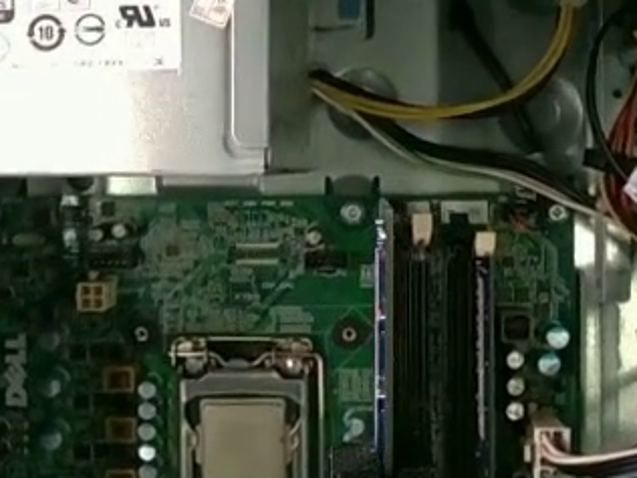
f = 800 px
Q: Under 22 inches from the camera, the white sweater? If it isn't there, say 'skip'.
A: skip
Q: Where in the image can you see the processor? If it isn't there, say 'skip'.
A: (x=244, y=442)
